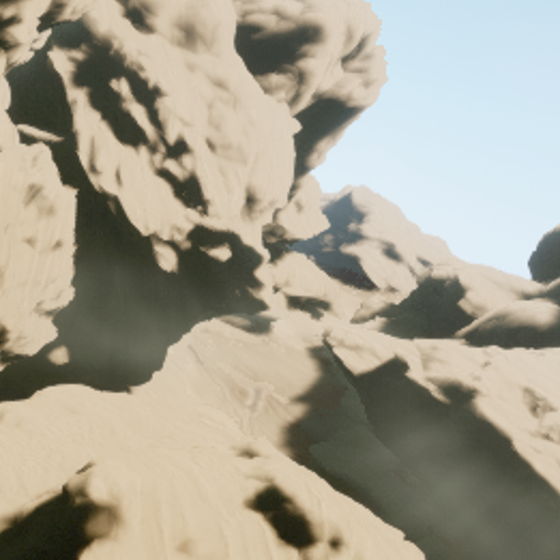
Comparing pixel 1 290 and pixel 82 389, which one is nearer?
pixel 82 389

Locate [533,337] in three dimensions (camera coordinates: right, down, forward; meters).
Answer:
(27.68, 6.55, 84.43)

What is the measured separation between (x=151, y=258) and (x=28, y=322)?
40.3ft

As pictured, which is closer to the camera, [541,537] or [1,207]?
[1,207]

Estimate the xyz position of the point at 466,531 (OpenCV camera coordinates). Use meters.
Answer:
(13.28, 18.73, 54.69)

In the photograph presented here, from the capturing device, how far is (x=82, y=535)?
2295 centimetres

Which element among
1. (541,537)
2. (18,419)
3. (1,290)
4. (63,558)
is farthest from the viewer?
(541,537)

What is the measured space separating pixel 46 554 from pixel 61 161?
1667 inches

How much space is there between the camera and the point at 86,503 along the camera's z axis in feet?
75.6

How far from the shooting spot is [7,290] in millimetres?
47528

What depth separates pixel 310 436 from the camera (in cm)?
8107

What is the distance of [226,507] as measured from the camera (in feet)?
86.5

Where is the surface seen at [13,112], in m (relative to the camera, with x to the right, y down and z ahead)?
(-26.13, -16.36, 63.35)

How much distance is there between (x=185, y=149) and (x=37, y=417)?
34.5 meters

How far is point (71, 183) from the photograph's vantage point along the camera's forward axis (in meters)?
56.9

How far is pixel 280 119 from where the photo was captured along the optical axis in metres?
73.8

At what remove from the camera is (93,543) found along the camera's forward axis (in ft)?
74.7

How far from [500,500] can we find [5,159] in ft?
145

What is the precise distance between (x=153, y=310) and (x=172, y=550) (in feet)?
124

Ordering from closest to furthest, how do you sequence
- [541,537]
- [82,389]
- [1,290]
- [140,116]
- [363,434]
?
[82,389], [1,290], [541,537], [140,116], [363,434]

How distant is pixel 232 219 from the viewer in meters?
62.5

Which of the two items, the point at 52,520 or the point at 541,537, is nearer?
the point at 52,520

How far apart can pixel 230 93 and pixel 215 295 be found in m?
21.9
